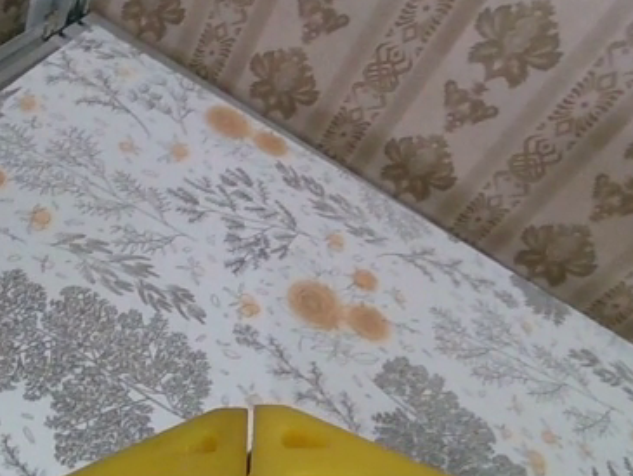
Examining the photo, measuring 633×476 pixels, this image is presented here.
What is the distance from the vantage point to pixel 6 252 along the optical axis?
38.5 centimetres

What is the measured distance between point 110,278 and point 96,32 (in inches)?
10.19

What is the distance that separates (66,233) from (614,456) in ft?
1.36

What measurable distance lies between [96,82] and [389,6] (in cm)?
24.1

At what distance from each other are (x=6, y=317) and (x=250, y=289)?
0.16m

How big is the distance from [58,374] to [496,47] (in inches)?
15.48

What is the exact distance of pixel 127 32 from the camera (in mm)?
608

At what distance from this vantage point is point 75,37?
571mm

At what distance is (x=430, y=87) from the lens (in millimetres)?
563

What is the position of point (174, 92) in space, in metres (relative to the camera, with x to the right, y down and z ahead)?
(-0.120, -0.122, 0.554)

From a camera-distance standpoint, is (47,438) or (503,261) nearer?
(47,438)

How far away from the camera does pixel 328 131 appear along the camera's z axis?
24.23 inches

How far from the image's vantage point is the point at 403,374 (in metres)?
0.47

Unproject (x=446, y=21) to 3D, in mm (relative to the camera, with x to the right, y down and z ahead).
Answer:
(100, -167, 527)

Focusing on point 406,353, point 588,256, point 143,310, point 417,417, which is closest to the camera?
point 143,310

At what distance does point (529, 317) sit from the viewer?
578 millimetres

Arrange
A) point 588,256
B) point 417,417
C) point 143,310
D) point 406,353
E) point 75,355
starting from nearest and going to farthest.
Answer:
point 75,355 < point 143,310 < point 417,417 < point 406,353 < point 588,256

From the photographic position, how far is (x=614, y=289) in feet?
2.04

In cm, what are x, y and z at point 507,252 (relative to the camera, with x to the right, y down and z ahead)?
(16.9, 1.2, 63.4)

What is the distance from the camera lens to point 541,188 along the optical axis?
1.927 feet

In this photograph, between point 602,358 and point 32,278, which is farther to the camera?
point 602,358

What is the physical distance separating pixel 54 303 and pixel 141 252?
7.1 cm

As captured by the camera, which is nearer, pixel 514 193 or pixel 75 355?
pixel 75 355
